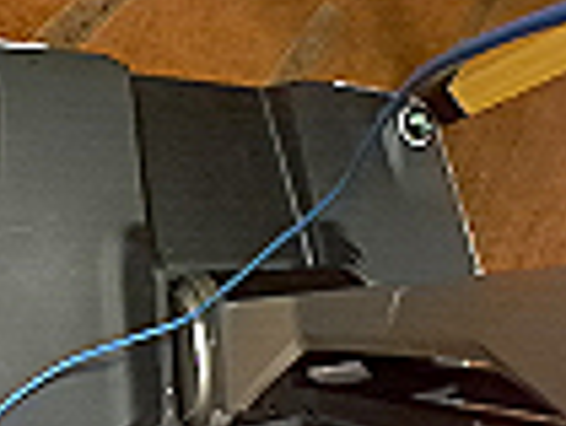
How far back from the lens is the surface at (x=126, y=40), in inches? 31.6 inches
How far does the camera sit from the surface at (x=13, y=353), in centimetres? 36.1 centimetres
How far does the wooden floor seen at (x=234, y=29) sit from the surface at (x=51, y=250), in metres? 0.644 metres
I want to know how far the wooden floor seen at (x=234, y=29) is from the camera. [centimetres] 91.3 centimetres
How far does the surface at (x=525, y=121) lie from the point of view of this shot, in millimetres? 1266 millimetres
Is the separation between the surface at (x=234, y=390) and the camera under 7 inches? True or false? false
